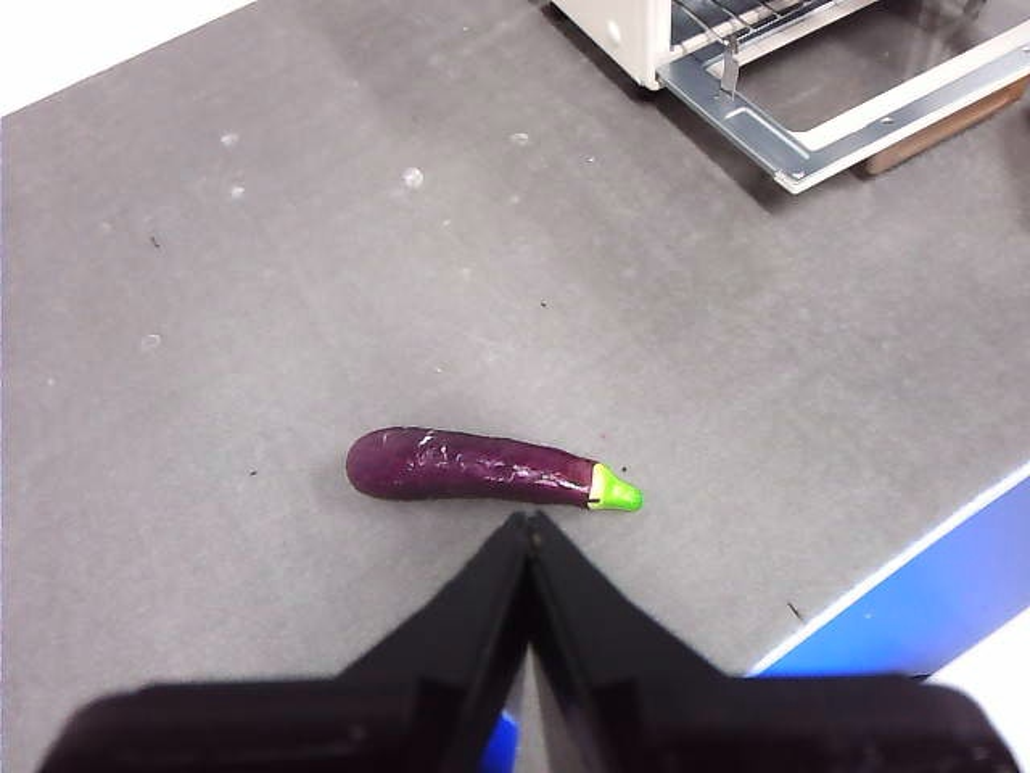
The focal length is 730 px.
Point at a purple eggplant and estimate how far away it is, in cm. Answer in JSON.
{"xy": [483, 466], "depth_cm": 39.9}
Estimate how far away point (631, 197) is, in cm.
53.6
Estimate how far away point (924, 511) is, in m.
0.39
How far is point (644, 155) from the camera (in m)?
0.56
